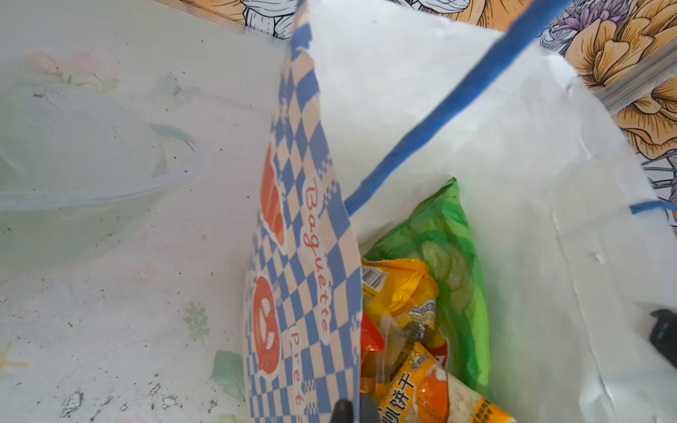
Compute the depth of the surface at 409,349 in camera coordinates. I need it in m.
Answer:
0.236 m or so.
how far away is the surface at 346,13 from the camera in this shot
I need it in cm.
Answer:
15.9 cm from the camera.
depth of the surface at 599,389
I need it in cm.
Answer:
16.2 cm, roughly.
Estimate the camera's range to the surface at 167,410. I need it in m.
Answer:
Its depth is about 0.292 m.
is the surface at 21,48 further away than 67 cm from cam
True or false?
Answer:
false
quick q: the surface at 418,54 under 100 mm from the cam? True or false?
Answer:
false
